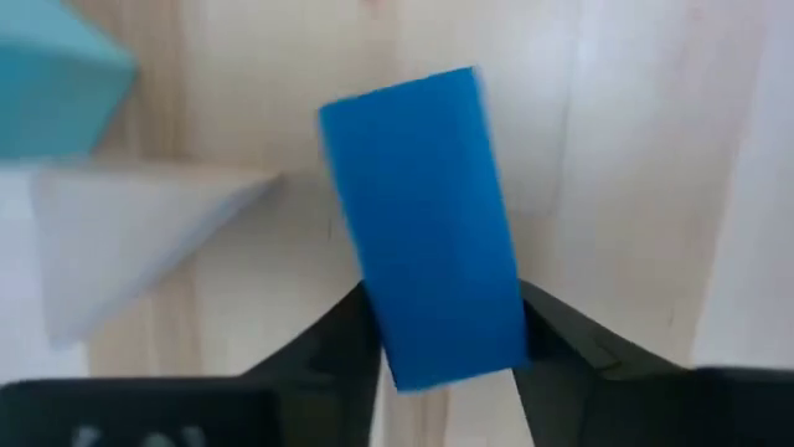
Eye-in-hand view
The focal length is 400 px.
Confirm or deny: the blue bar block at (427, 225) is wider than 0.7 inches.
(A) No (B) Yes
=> (B)
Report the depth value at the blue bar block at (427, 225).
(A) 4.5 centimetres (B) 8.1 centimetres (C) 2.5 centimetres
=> (B)
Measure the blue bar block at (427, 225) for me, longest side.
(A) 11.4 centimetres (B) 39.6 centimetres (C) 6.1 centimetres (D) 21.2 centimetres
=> (C)
